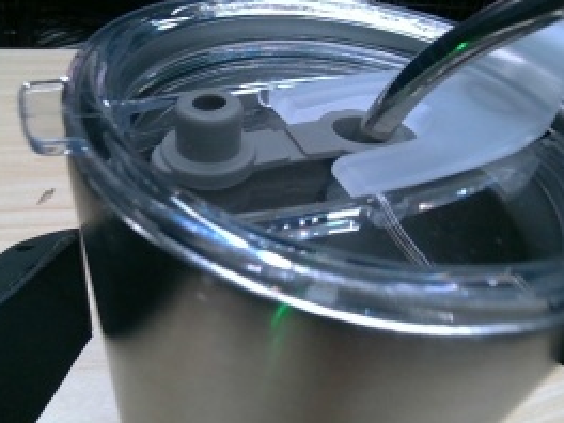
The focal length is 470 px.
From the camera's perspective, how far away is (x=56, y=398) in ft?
0.618

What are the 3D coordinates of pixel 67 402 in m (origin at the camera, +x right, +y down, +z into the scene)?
(-0.089, 0.079, 0.188)

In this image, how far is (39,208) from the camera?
0.891 ft

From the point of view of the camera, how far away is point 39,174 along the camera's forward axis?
0.968ft

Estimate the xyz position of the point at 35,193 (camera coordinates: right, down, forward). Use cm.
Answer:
(-15.2, -1.1, 28.2)

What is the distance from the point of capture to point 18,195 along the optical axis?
278 mm

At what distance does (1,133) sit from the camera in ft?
1.063

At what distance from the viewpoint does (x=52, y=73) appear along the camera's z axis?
0.399 metres

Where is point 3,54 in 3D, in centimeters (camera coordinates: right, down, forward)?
(-25.3, -14.2, 41.5)

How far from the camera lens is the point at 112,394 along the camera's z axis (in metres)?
0.193

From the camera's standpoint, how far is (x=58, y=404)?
0.187m

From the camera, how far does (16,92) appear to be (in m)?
0.368
